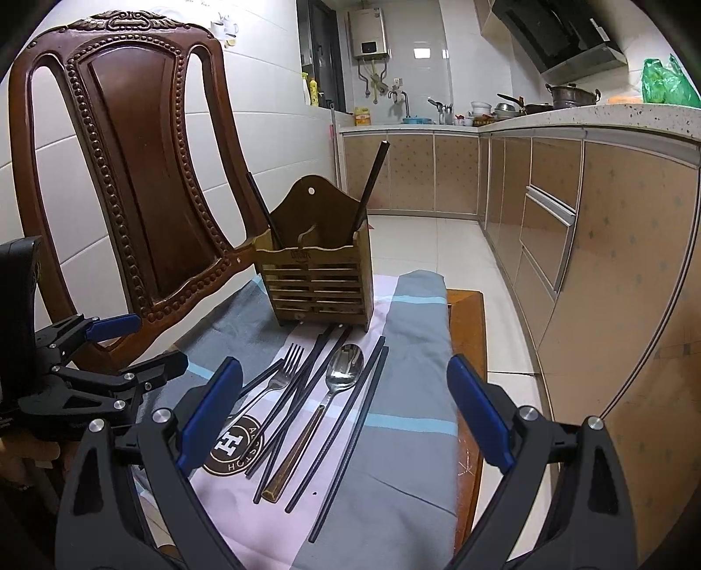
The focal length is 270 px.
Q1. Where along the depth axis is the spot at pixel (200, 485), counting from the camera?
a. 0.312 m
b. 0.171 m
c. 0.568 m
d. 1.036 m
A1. b

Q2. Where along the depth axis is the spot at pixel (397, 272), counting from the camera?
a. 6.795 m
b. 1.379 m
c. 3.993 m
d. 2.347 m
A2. b

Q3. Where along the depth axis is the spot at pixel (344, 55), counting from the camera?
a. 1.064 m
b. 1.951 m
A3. b

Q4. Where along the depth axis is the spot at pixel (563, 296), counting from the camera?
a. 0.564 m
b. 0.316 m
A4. a

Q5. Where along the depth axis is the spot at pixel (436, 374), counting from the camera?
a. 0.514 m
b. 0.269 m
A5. b

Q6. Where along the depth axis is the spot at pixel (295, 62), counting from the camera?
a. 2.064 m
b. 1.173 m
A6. b

